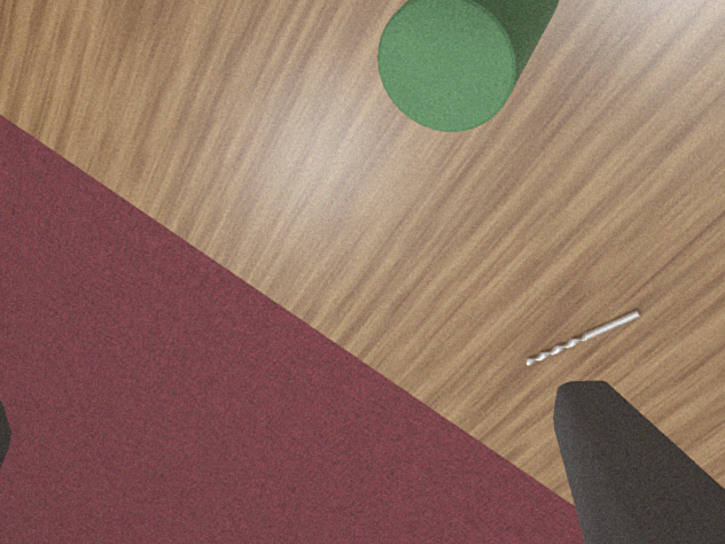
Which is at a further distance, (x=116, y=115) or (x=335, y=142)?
(x=116, y=115)

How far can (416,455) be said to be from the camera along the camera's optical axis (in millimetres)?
1793

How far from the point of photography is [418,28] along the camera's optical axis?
20.5 cm

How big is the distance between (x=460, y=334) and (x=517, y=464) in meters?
0.08

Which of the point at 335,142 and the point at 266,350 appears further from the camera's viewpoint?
the point at 266,350

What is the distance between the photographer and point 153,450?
2.13 meters

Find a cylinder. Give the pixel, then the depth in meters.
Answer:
(459,55), 0.205 meters

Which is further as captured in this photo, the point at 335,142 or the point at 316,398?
the point at 316,398

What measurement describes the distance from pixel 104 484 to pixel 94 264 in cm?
80.5

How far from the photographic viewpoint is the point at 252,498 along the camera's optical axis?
82.68 inches

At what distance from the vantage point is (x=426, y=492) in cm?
185.2

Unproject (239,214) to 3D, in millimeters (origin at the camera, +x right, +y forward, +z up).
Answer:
(-54, 358, 25)

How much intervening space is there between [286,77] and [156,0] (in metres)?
0.06

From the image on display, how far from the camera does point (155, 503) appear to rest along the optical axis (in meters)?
2.27

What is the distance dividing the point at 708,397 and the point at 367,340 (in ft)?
0.48

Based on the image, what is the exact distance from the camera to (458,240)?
32.5 cm

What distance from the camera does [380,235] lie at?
33.7 centimetres

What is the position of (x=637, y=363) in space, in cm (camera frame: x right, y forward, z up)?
(11.1, 32.8, -3.7)
